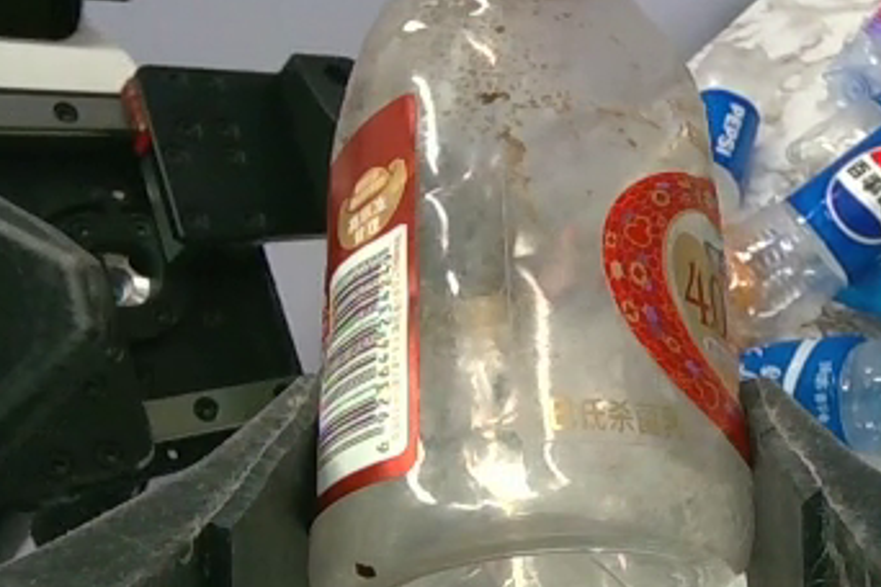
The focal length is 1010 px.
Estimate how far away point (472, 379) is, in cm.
11.4
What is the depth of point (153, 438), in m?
0.220
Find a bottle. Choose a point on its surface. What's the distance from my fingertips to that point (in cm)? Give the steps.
Where the fingertips would meet: pixel (553, 405), depth ≈ 14.9 cm
Bottle: pixel (537, 477), depth ≈ 10.7 cm
Forward = object depth − fingertip depth = 10.7 − 14.9 = -4.2 cm
Right of the fingertips ≈ 0.0 cm
Down from the fingertips ≈ 0.2 cm
Distance = √(forward² + right² + down²) = √((-4.2)² + 0.0² + 0.2²) = 4.2 cm
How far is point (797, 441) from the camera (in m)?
0.113
